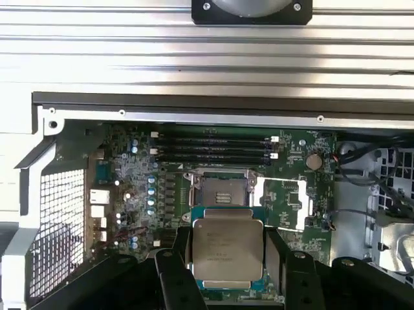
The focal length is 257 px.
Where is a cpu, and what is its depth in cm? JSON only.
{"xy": [227, 251], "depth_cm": 15.6}
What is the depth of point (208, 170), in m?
0.329
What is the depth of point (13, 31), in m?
0.179
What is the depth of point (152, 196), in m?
0.331
